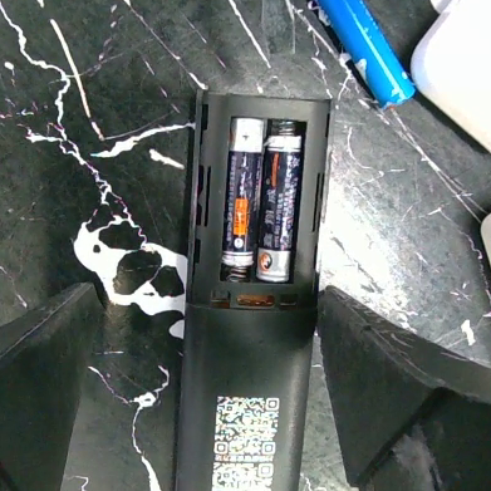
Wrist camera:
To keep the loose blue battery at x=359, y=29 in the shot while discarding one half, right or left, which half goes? Left
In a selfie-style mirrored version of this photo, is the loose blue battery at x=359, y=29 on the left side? Yes
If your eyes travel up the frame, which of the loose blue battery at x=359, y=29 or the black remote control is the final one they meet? The loose blue battery
